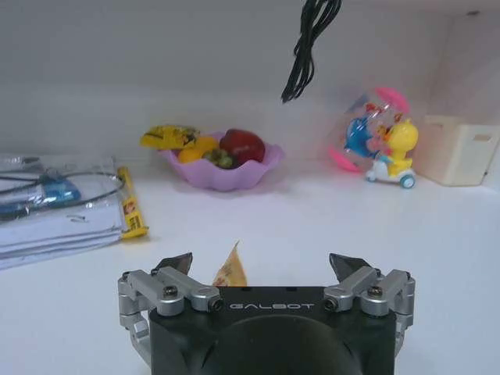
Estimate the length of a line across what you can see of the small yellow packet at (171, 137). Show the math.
Physical size ≈ 9.1 cm
Edge pixels: (141, 137), (197, 137)
Size in the image = 197 − 141 = 56 px
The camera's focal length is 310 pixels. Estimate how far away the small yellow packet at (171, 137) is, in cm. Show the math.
Depth = focal length × physical size / size in the image = 310 × 9.1 / 56 = 50.4 cm
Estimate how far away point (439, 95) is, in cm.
71.2
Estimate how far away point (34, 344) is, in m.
0.216
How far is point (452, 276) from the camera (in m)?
0.327
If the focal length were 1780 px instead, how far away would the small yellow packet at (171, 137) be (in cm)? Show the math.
Depth = focal length × physical size / size in the image = 1780 × 9.1 / 56 = 289.2 cm
